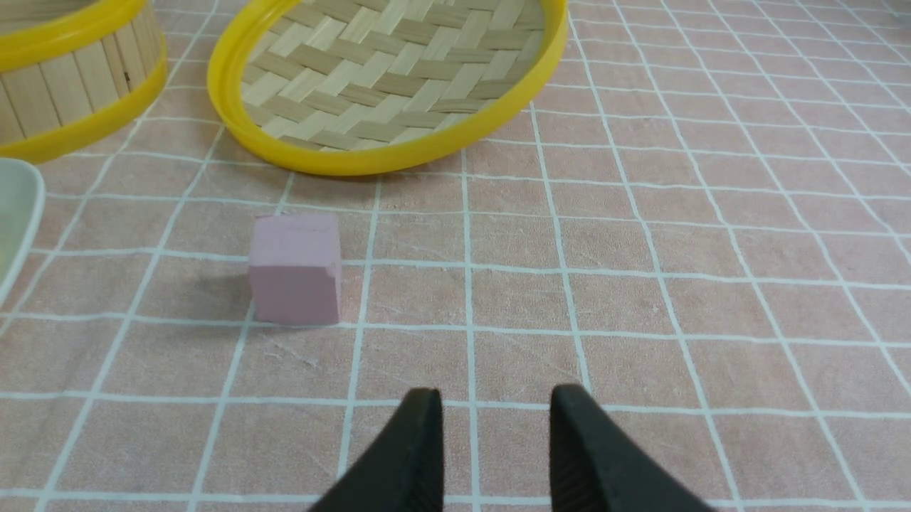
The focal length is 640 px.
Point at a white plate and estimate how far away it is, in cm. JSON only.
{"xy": [20, 176], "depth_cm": 29.6}
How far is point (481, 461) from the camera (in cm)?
23.4
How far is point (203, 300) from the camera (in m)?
0.284
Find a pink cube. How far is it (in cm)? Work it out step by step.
Location: (295, 244)
Edges: (295, 214), (295, 324)
Size in the image = 324 - 214 = 110 px
Real size ≈ 4.7 cm
Depth = focal length · real size / size in the image = 640 · 4.7 / 110 = 27.3 cm
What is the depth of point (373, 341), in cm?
27.2
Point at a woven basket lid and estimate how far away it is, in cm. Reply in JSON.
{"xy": [371, 72], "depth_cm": 41.1}
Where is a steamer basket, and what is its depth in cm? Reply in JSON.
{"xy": [83, 54], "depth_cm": 34.1}
